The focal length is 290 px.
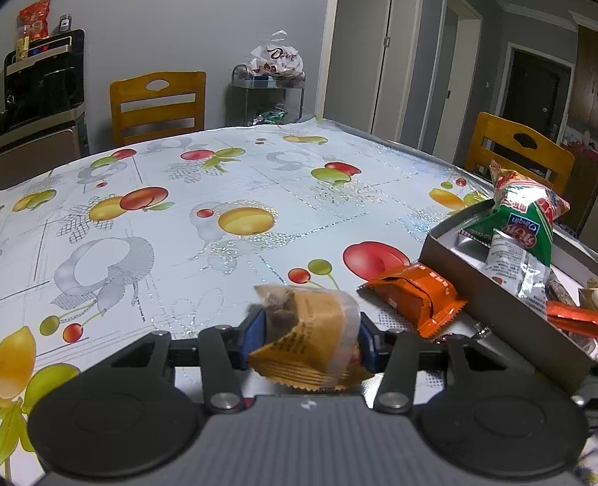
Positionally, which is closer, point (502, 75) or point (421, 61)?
point (421, 61)

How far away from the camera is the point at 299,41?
131.4cm

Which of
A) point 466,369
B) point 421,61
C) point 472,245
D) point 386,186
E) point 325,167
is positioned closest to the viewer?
point 466,369

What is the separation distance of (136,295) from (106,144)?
1.272 metres

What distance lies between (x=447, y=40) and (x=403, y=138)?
1.460 meters

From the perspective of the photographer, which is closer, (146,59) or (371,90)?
(146,59)

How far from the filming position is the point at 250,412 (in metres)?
0.056

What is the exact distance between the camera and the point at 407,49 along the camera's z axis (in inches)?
70.17

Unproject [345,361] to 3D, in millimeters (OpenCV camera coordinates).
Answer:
(19, 48, 108)

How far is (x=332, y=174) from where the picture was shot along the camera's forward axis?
0.391 meters

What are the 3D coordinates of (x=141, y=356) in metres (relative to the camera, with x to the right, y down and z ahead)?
(-0.053, 0.038, 0.080)

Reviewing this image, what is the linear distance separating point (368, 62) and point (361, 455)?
2.673 metres

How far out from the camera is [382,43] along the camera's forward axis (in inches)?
75.13

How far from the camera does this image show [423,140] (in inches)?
97.39

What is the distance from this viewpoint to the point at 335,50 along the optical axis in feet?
7.375

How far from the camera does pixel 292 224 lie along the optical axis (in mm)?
271

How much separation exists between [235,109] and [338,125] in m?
0.946

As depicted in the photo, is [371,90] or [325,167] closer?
[325,167]

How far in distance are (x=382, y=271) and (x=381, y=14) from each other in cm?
258.8

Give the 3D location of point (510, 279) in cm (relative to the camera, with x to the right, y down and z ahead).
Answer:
(16.6, 2.8, 17.8)

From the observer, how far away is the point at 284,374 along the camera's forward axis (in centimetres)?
10.6

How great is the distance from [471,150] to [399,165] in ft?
2.363

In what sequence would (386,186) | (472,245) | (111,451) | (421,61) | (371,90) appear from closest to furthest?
1. (111,451)
2. (472,245)
3. (386,186)
4. (421,61)
5. (371,90)
